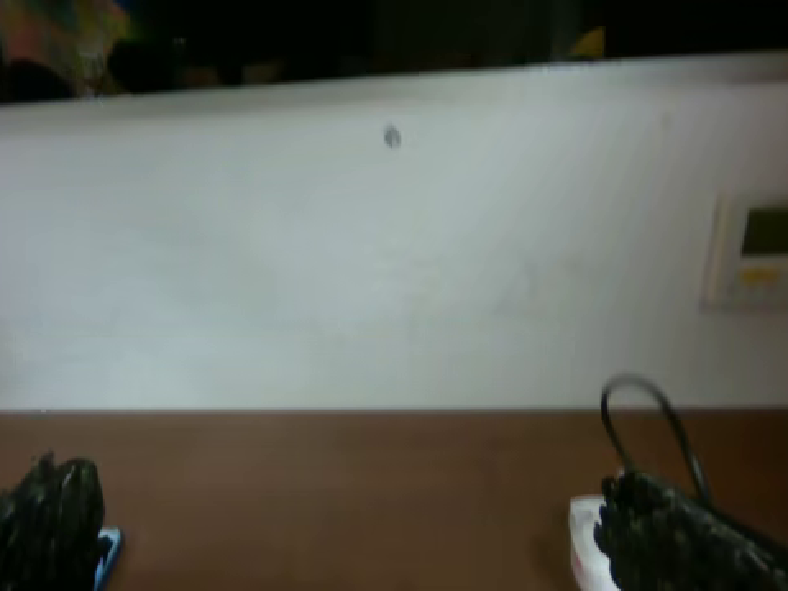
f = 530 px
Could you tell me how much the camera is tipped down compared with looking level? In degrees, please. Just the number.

21

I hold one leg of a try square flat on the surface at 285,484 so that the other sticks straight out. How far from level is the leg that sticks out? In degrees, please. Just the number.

90

